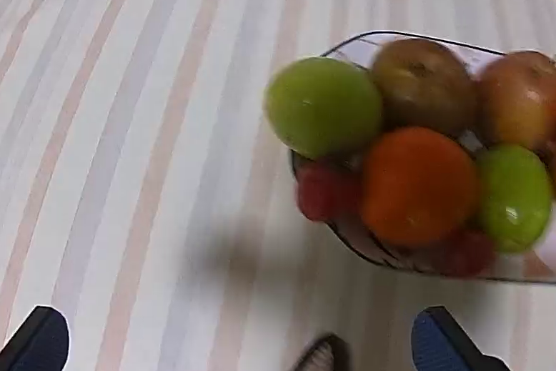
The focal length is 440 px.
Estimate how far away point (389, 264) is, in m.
0.21
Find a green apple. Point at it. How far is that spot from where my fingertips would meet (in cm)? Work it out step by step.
Where the fingertips would meet: at (236, 298), depth: about 13.1 cm
Green apple: at (324, 103), depth: about 19.7 cm
Forward = object depth - fingertip depth = 19.7 - 13.1 = 6.6 cm
Right of the fingertips: about 4.0 cm
Down from the fingertips: about -7.2 cm
Total distance = sqrt(forward^2 + right^2 + down^2) = sqrt(6.6^2 + 4.0^2 + (-7.2)^2) = 10.6 cm
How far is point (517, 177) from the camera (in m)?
0.19
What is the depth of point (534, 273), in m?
0.21
